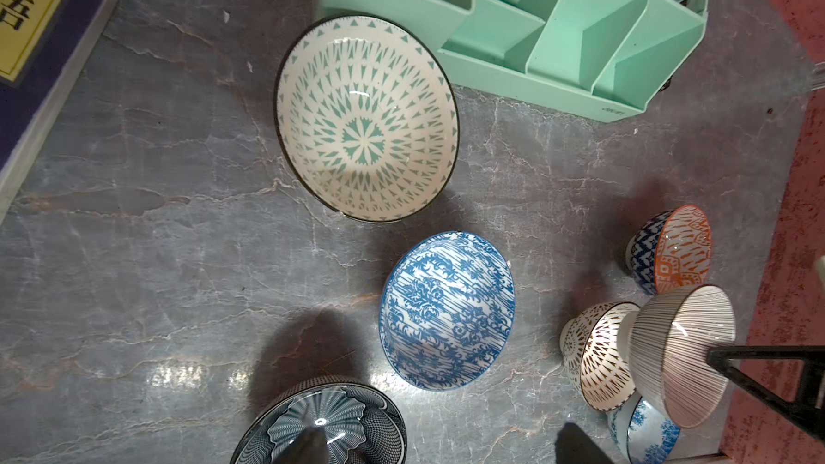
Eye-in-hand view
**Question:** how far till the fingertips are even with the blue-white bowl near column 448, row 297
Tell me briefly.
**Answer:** 18.3 cm.

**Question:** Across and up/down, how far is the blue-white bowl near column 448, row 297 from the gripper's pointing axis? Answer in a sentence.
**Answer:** Go 0.8 cm right and 6.9 cm down.

